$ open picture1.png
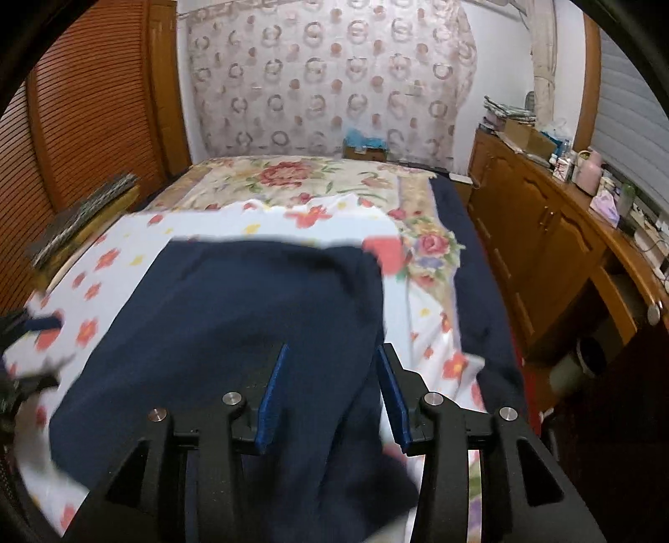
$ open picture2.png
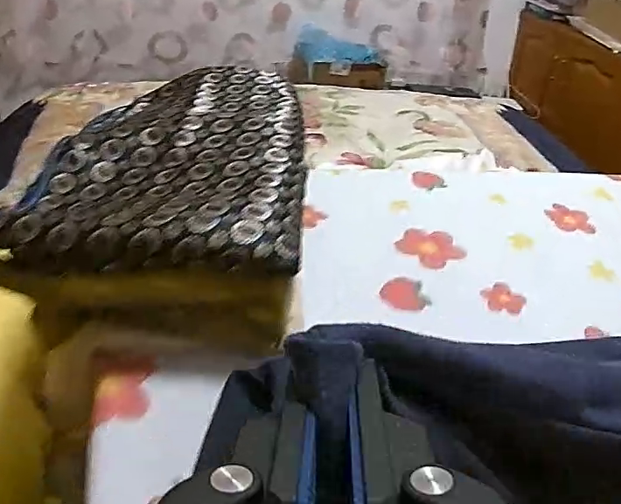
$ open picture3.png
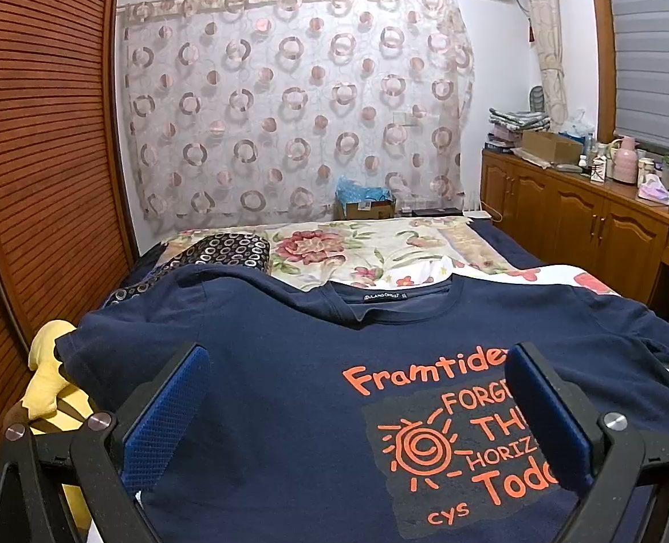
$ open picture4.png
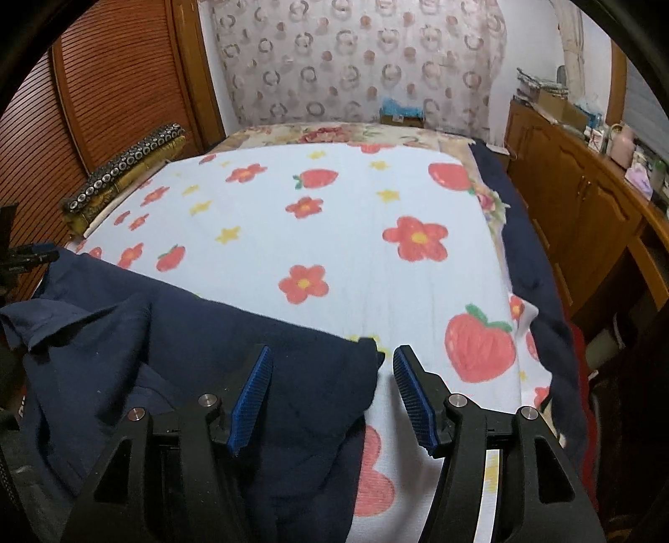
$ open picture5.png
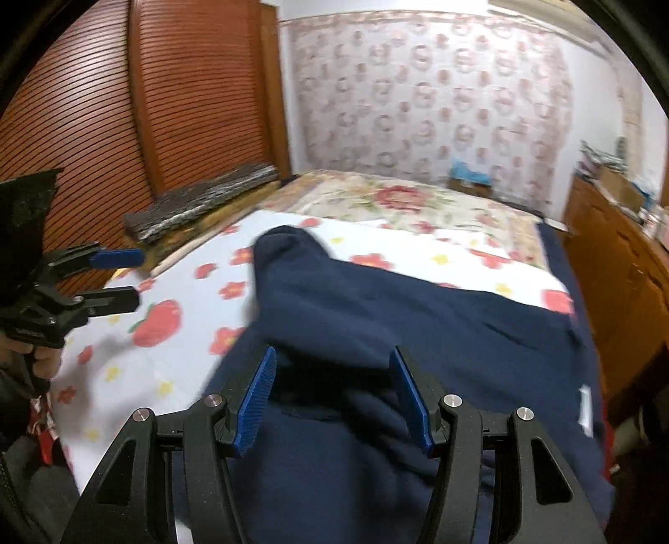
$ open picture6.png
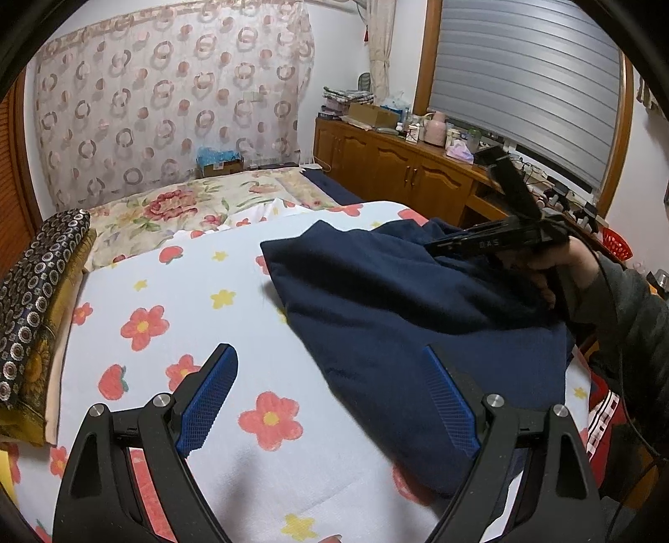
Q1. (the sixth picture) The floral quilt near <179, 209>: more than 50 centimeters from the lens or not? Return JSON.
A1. {"estimate": true}

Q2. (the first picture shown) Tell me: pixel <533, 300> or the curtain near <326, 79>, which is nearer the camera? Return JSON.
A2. {"estimate": "pixel <533, 300>"}

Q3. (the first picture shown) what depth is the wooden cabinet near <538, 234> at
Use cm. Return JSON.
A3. {"estimate_cm": 89.0}

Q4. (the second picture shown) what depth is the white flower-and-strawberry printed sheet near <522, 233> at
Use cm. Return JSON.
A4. {"estimate_cm": 42.5}

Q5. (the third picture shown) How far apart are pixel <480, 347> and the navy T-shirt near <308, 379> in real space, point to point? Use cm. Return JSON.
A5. {"estimate_cm": 17.7}

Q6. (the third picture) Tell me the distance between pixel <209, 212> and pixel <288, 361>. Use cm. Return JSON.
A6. {"estimate_cm": 191.0}

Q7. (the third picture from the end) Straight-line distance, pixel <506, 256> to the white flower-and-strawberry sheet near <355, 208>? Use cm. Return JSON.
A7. {"estimate_cm": 47.3}

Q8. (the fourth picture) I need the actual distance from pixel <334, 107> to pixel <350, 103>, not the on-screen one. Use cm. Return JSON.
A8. {"estimate_cm": 12.9}

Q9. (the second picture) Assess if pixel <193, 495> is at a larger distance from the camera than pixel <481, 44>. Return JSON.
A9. {"estimate": false}

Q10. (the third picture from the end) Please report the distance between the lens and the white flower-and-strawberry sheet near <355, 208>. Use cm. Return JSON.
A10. {"estimate_cm": 25.0}

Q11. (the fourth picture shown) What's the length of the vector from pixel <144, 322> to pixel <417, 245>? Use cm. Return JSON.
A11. {"estimate_cm": 21.3}

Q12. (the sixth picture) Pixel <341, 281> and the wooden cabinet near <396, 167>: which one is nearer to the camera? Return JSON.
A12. {"estimate": "pixel <341, 281>"}

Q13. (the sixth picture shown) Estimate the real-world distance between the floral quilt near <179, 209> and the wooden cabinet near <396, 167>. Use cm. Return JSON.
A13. {"estimate_cm": 117.1}

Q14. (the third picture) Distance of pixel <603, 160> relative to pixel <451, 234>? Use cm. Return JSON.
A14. {"estimate_cm": 83.9}

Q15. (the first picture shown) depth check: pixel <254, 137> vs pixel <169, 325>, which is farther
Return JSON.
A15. {"estimate": "pixel <254, 137>"}

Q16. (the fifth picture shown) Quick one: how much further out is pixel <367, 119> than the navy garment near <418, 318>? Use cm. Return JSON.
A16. {"estimate_cm": 146.8}

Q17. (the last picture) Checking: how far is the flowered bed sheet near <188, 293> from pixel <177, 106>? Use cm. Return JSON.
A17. {"estimate_cm": 177.7}

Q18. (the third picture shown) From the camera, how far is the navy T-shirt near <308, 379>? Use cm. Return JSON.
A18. {"estimate_cm": 30.9}

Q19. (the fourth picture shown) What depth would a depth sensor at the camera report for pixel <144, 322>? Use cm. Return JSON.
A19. {"estimate_cm": 13.7}

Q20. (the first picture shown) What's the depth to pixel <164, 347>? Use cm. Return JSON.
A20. {"estimate_cm": 15.7}

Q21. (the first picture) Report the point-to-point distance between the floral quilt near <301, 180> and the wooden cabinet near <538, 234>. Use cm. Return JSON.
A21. {"estimate_cm": 109.2}

